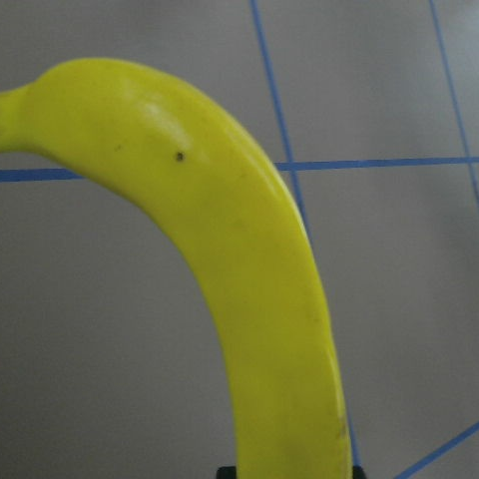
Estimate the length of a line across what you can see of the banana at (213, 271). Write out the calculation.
Real size ≈ 13.0 cm
Edges: (36, 79), (346, 416)
Size in the image = √((346 − 36)² + (416 − 79)²) = 458 px
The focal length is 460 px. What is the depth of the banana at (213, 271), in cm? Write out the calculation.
Depth = focal length × real size ÷ size in the image = 460 × 13.0 ÷ 458 = 13.1 cm
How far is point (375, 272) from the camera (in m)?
0.58
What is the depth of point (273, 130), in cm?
53.0
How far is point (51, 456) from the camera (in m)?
0.36
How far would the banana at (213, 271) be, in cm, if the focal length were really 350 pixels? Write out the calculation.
Depth = focal length × real size ÷ size in the image = 350 × 13.0 ÷ 458 = 9.9 cm
